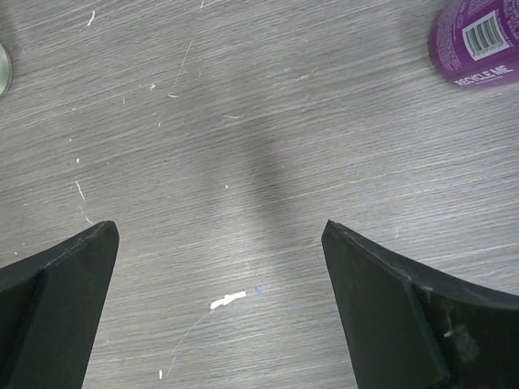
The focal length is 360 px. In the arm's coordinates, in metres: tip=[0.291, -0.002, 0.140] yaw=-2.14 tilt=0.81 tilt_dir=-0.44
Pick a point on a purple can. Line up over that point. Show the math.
Purple can: pixel (475, 36)
Spot straight below the gripper: (245, 197)
Gap right in the image ≈ 0.129 m
Gap up in the image ≈ 0.094 m
Image right, in the arm's axes = (cos(yaw), sin(yaw)) = (cos(-2.14), sin(-2.14)) = (-0.539, -0.842)
Image up, in the arm's axes = (-sin(yaw), cos(yaw)) = (0.842, -0.539)
Move = gap right · image right + gap up · image up = 0.129 · (-0.539, -0.842) + 0.094 · (0.842, -0.539) = (0.010, -0.159) m
New position = tip + move = (0.291, -0.002) + (0.010, -0.159) = (0.301, -0.161) m
Distance to move = √(0.010² + (-0.159)²) = 0.159 m
Lined up before moving (within 0.02 m)? 0.159 ≥ 0.02, so no
